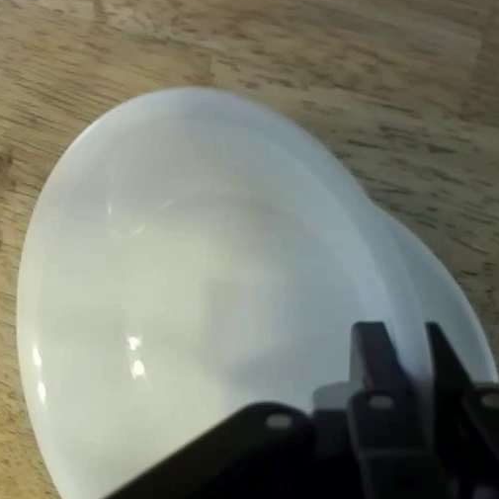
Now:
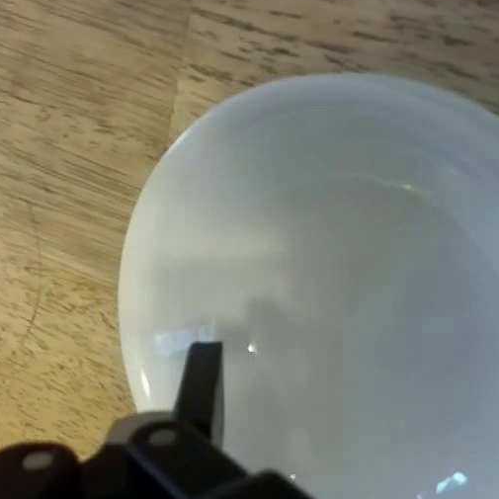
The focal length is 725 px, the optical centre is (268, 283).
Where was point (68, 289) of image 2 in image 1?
hidden
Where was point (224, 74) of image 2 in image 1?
hidden
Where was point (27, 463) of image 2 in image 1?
on the gripper
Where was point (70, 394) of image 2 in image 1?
hidden
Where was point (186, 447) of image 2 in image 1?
on the gripper
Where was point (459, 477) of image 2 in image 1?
out of view
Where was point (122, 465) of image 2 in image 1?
on the gripper
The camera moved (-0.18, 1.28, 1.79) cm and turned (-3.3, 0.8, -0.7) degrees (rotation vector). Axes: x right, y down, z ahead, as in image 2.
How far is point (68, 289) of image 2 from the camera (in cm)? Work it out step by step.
Same point in image 1: hidden, so can't triangulate
Depth ~ 26.7 cm
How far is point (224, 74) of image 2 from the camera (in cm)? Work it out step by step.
Same point in image 1: hidden, so can't triangulate
Depth ~ 21.6 cm
